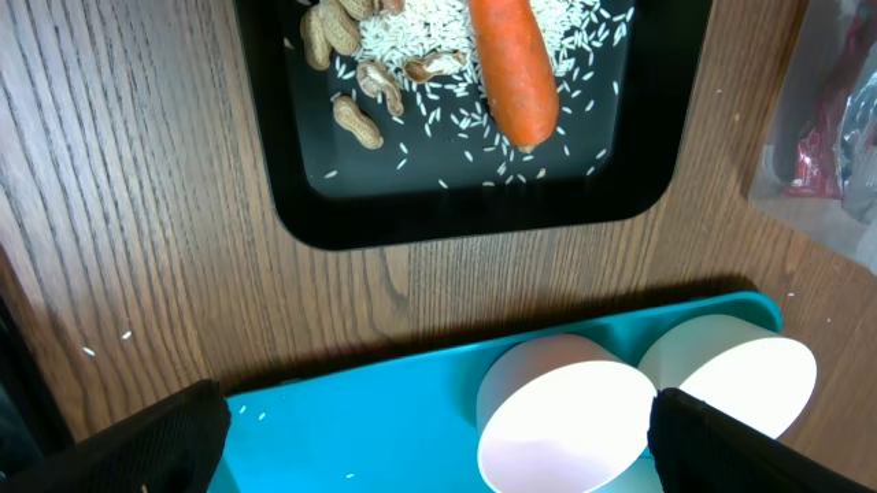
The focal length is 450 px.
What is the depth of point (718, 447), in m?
0.073
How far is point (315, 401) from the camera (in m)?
0.282
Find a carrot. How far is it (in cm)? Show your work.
Pixel: (515, 63)
Opposite edges: (484, 77), (550, 63)
Size in pixels = √((550 − 484)² + (77 − 63)²) = 67 px
Physical size ≈ 2.9 cm
Distance = focal length × physical size ÷ size in pixels = 450 × 2.9 ÷ 67 = 19.5 cm
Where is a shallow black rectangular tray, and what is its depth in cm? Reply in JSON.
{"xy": [378, 210], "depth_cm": 22.7}
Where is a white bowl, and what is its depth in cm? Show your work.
Pixel: (744, 369)
Opposite edges: (662, 337), (807, 399)
Size in pixels = √((807 − 662)² + (399 − 337)²) = 158 px
Physical size ≈ 10.8 cm
Distance = focal length × physical size ÷ size in pixels = 450 × 10.8 ÷ 158 = 30.8 cm
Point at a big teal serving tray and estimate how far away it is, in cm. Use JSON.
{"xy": [363, 429], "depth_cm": 30.1}
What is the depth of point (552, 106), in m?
0.198
